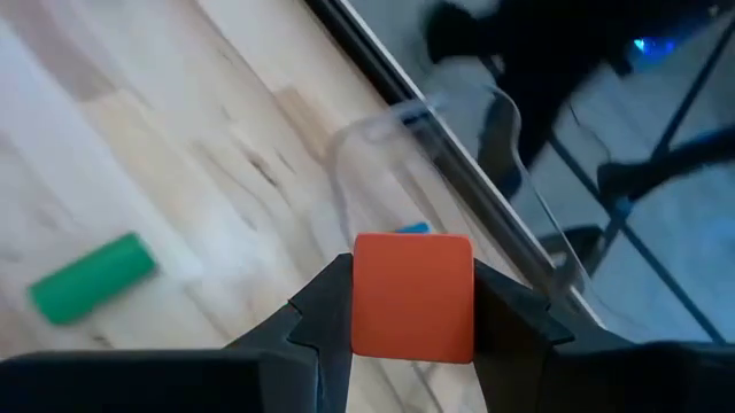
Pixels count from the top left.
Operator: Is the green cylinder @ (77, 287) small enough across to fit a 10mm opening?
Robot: no
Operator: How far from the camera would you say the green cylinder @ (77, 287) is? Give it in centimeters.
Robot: About 21.2cm.
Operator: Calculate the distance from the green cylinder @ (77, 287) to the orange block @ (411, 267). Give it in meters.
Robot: Roughly 0.219m.
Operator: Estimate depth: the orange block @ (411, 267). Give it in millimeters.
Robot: Estimated at 91mm.
